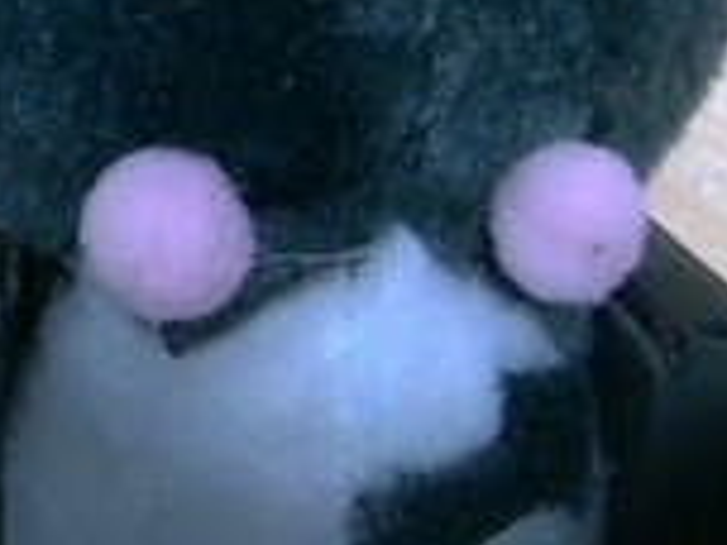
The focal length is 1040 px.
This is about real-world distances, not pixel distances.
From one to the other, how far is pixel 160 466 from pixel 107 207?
0.064 feet

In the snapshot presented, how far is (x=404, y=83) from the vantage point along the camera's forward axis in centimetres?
6.8

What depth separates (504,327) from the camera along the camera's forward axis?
0.078 metres

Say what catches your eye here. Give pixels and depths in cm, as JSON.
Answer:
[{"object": "plush toy", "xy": [303, 40], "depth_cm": 6.5}]

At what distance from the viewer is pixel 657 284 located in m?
0.086

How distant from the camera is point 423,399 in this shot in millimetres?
74

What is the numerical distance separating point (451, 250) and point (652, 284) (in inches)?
0.78

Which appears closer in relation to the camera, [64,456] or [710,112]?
[64,456]

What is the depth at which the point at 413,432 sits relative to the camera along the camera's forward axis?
73mm

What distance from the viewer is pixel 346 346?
0.236 feet

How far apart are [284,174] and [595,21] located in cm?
2.2

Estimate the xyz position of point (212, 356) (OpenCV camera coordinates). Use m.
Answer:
(-0.011, 0.006, 0.073)

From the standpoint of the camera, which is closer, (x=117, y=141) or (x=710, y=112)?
(x=117, y=141)

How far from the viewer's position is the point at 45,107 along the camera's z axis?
0.218ft

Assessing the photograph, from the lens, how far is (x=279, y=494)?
0.071 m

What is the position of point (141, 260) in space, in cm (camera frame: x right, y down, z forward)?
(-1.4, -0.1, 6.6)

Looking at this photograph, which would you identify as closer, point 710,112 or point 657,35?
point 657,35
